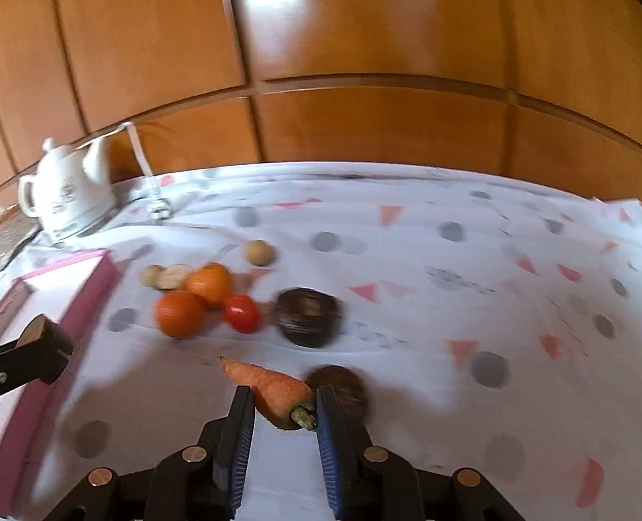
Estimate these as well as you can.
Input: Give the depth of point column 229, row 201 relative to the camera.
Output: 42.7 cm
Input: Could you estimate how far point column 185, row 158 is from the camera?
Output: 50.2 cm
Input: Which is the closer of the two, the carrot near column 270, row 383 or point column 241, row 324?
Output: the carrot near column 270, row 383
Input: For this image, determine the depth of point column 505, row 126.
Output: 37.9 cm
